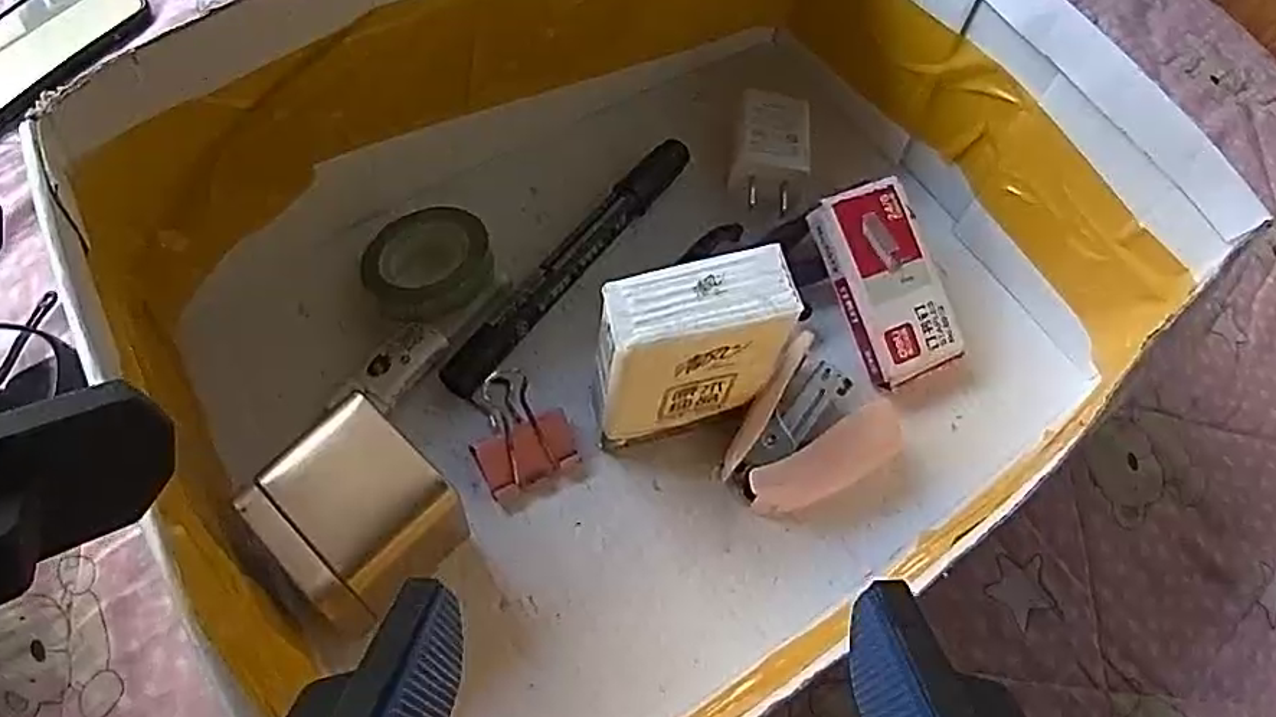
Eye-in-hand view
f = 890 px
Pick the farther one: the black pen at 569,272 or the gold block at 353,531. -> The black pen
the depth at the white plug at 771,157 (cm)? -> 33.7 centimeters
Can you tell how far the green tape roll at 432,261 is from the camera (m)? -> 0.310 meters
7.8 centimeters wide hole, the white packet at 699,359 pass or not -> Yes
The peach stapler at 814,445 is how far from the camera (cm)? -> 28.0 centimeters
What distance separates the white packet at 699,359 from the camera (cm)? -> 24.9 centimeters
